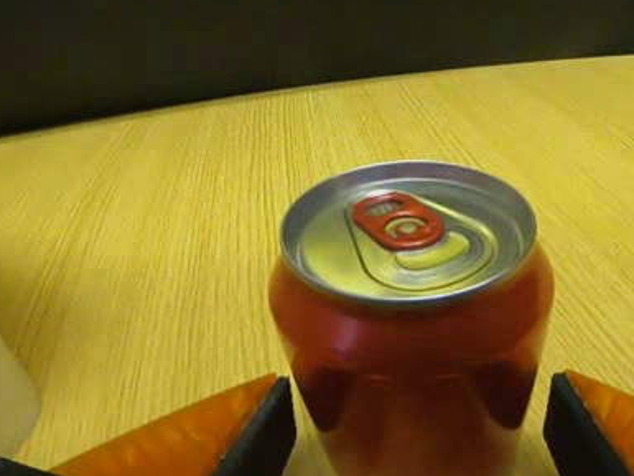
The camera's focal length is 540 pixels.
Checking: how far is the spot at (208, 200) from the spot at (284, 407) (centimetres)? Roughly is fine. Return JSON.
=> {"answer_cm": 22}
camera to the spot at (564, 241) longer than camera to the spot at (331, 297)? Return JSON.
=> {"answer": true}
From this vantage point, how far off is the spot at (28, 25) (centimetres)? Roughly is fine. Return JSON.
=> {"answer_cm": 40}
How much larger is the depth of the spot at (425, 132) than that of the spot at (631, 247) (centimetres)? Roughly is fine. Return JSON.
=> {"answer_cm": 15}
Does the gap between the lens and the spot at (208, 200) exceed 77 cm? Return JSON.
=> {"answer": false}
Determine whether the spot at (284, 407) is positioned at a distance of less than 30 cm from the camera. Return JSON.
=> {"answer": true}
